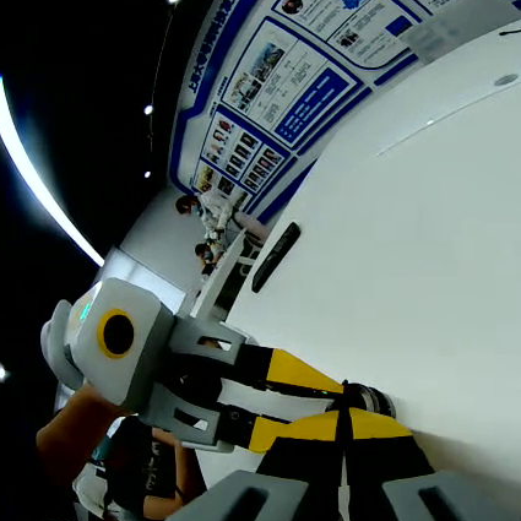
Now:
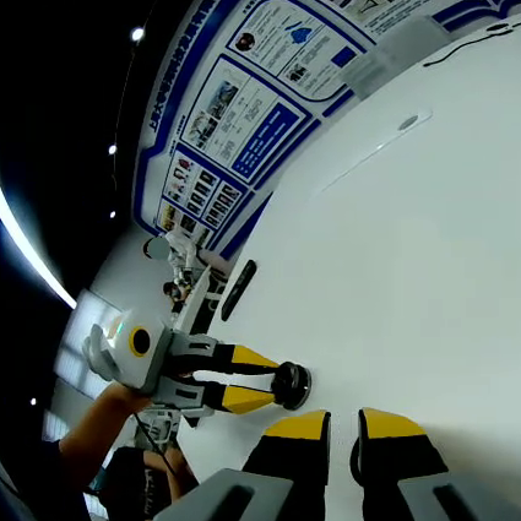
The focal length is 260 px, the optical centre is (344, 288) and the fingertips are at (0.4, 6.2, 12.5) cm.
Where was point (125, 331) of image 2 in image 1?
[92, 321]
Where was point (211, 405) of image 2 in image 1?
[230, 441]
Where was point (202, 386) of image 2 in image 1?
[217, 412]
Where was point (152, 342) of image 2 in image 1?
[138, 335]
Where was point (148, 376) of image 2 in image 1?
[133, 387]
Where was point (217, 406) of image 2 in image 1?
[240, 443]
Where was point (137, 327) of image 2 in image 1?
[113, 314]
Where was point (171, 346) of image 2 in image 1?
[170, 339]
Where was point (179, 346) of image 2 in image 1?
[183, 340]
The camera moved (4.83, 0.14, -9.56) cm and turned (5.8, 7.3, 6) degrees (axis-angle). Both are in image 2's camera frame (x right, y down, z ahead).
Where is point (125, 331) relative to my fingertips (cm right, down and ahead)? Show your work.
In image 1: (92, 321)
Lens distortion: noticeable, but triangulation still works here
With the camera's turn undone = (92, 321) rotated by (-5.8, -7.3, -6) degrees = (18, 389)
Shift in x = 18 - 125 = -107 px
Pixels from centre = 18 - 344 = -326 px
Depth = (focal length * move right - pixels from centre * move ahead) / shift = (260 * 4.83 - (-326) * (-9.56)) / (-107) = (1255.8 - 3116.56) / (-107) = -1860.76 / (-107) = 17.4 cm
Right of the camera ~ -20.2 cm
Down from the camera ~ 3.9 cm
Offset = (right, down, depth) - fingertips = (-20.2, 3.9, 17.4) - (0.4, 6.2, 12.5) = (-20.6, -2.3, 4.9) cm
Is that point where the fingertips would close? no
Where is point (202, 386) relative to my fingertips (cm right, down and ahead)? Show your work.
In image 1: (217, 412)
Lens distortion: noticeable, but triangulation still works here
With the camera's turn undone = (217, 412) rotated by (-5.8, -7.3, -6) degrees = (181, 474)
Shift in y = 474 - 386 = 88 px
Pixels from centre = 474 - 288 = 186 px
Depth = (focal length * move down - pixels from centre * move ahead) / shift = (260 * 0.14 - 186 * (-9.56)) / 88 = (36.4 - (-1778.16)) / 88 = 1814.56 / 88 = 20.6 cm
Right of the camera ~ -13.3 cm
Down from the camera ~ 9.2 cm
Offset = (right, down, depth) - fingertips = (-13.3, 9.2, 20.6) - (0.4, 6.2, 12.5) = (-13.7, 3.0, 8.1) cm
Is that point where the fingertips would close? no
